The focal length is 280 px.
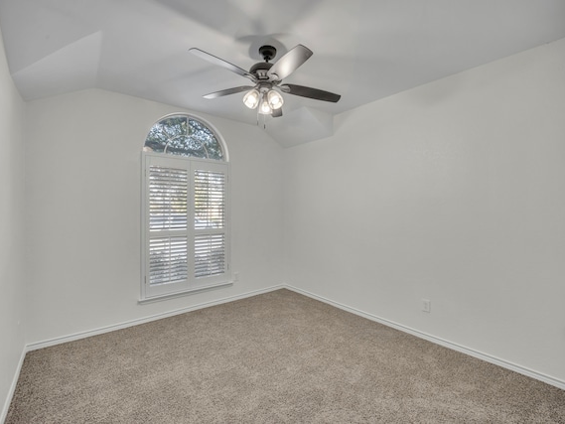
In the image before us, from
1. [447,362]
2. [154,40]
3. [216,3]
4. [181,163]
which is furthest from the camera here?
[181,163]

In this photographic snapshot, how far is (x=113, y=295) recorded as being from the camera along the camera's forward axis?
10.3ft

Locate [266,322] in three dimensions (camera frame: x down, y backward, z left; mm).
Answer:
(1300, -3342, 190)

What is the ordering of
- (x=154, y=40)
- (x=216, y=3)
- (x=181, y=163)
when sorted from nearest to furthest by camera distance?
(x=216, y=3) → (x=154, y=40) → (x=181, y=163)

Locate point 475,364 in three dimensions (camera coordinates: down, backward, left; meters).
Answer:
(1.31, -2.45, -1.65)

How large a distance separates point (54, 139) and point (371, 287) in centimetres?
376

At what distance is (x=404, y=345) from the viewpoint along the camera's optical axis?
280 cm

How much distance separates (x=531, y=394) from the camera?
6.77 ft

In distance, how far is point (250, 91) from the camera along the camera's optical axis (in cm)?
226

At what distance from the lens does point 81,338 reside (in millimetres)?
2901

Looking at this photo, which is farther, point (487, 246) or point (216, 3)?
point (487, 246)

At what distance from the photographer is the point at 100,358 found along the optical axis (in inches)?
99.2

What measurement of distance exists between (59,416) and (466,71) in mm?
4151

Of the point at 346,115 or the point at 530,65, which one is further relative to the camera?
the point at 346,115

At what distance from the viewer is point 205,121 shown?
3840mm

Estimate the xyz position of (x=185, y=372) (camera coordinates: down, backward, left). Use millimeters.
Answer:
(1322, -2323, 802)

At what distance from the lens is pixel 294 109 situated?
3.67 metres

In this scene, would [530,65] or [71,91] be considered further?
[71,91]

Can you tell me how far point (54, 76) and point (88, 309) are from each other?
7.39 feet

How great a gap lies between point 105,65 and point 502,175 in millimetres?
3535

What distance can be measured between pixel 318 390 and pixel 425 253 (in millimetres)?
1723

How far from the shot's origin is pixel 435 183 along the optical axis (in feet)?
9.38

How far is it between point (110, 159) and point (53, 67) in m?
1.07
